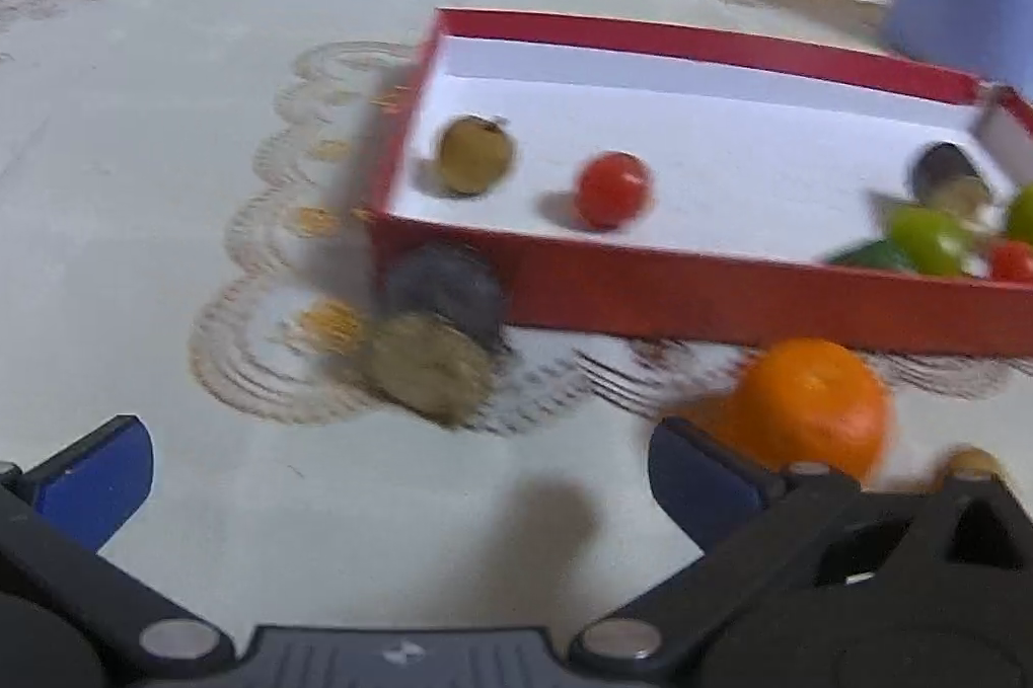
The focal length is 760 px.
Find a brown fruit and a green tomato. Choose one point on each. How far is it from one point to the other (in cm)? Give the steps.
Brown fruit: pixel (475, 149), depth ~ 25.7 cm
Green tomato: pixel (932, 236), depth ~ 20.1 cm
Difference in the image plane ~ 14.8 cm
Depth difference = 25.7 - 20.1 = 5.6 cm
Distance = sqrt(difference in the image plane**2 + depth difference**2) = sqrt(14.8**2 + 5.6**2) = 15.8 cm
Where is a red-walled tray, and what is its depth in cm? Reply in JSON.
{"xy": [775, 145], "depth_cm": 30.4}
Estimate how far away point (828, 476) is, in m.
0.09
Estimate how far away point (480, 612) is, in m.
0.14
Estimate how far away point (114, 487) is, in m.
0.12
